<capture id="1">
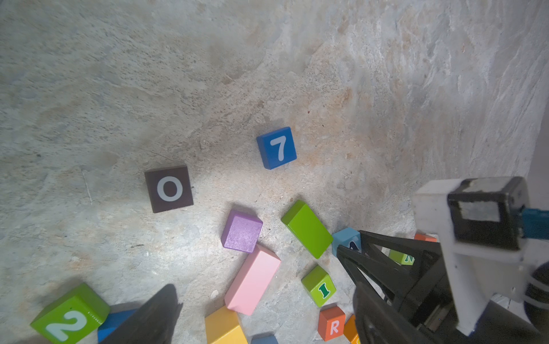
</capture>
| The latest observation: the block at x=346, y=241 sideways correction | Right 4 inches. |
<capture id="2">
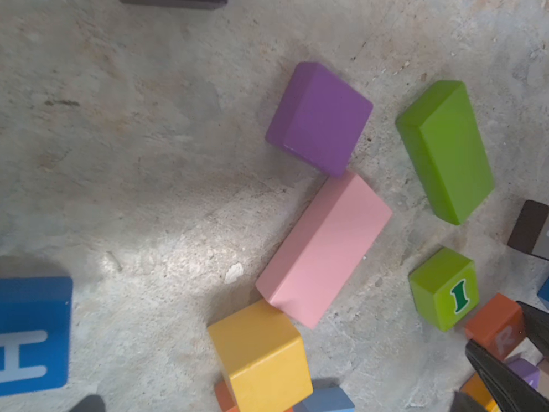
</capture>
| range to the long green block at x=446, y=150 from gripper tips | 5 inches. |
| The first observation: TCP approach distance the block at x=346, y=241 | 4 inches. |
